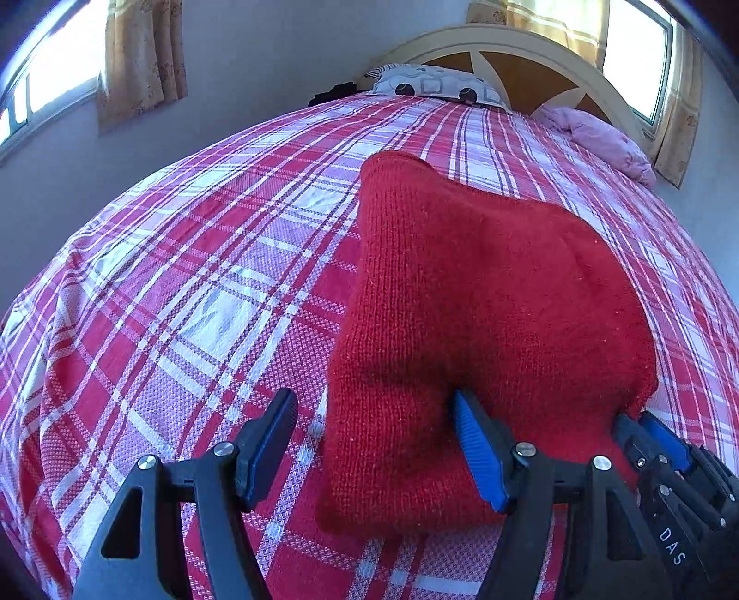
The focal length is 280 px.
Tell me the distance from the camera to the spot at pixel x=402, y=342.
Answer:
109mm
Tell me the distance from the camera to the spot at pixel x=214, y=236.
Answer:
193mm
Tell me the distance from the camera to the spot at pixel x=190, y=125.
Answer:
784mm
